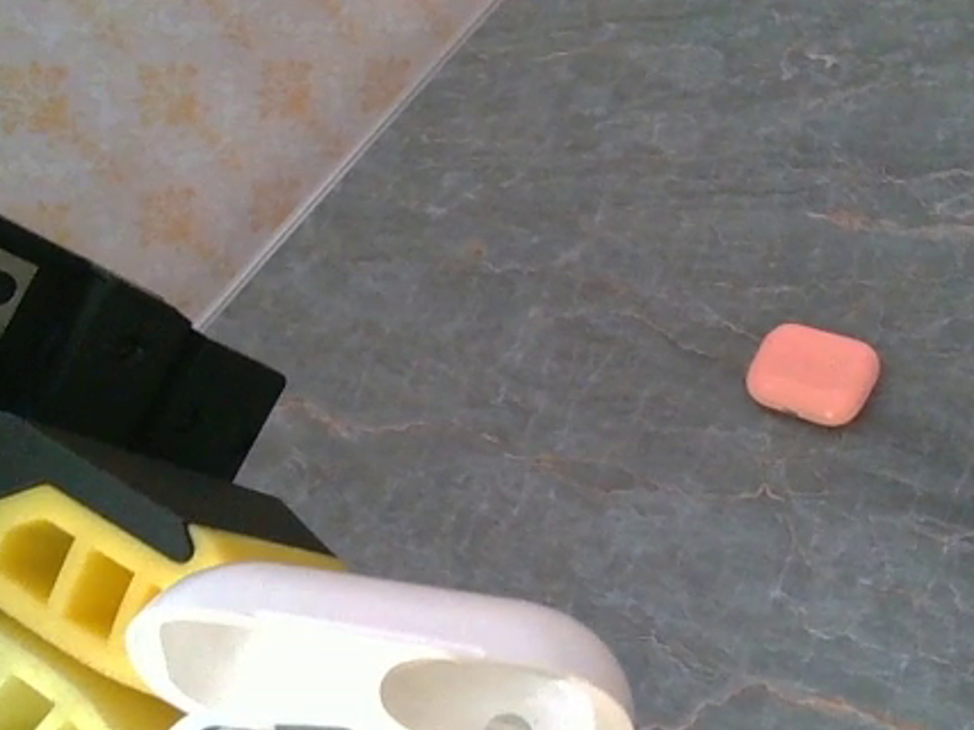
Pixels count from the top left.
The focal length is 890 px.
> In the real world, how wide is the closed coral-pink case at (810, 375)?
Around 5.9 centimeters, I'd say.
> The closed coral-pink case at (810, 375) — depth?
Roughly 42.8 centimeters.
